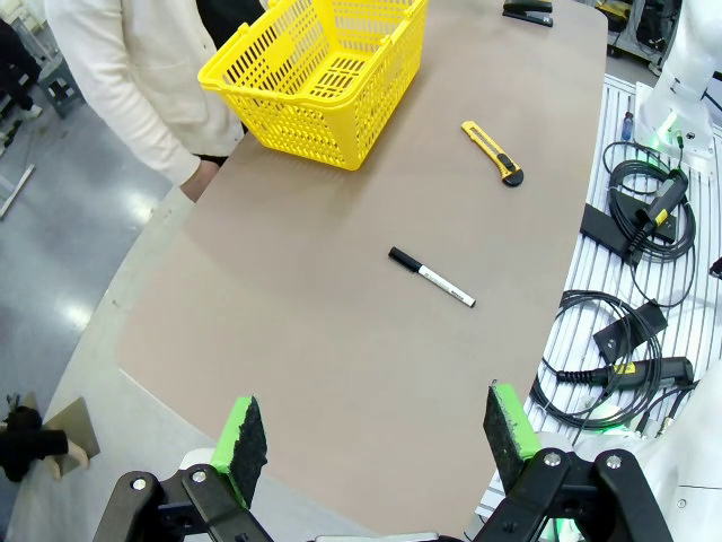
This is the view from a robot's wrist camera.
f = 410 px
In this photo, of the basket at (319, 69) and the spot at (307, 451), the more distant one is the basket at (319, 69).
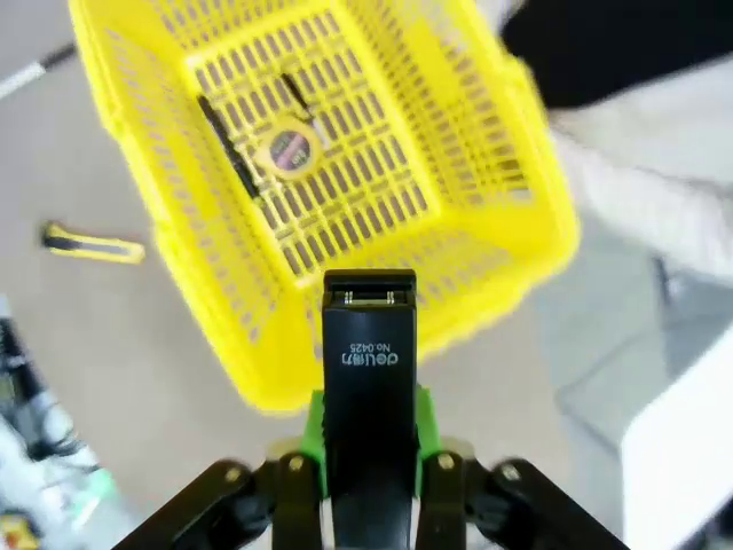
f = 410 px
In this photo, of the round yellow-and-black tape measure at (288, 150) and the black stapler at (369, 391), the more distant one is the round yellow-and-black tape measure.
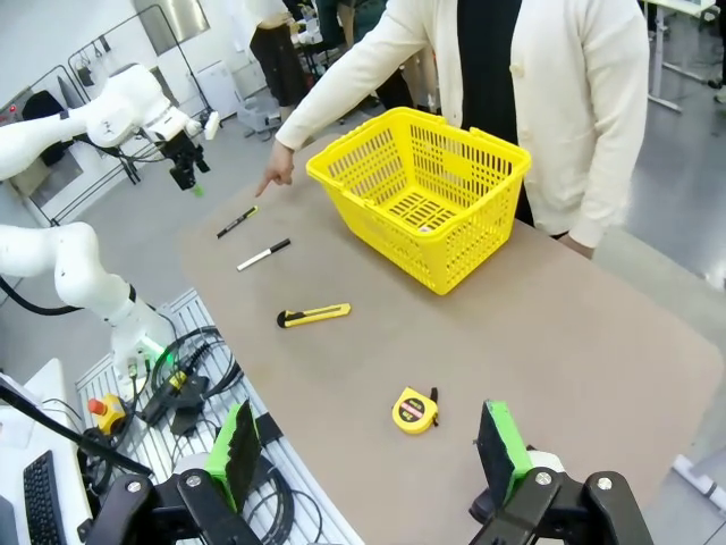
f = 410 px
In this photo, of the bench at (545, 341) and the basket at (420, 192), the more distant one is the basket.
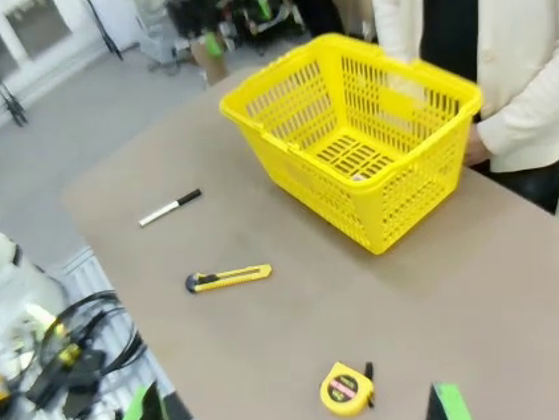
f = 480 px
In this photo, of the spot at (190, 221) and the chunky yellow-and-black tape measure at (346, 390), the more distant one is the spot at (190, 221).
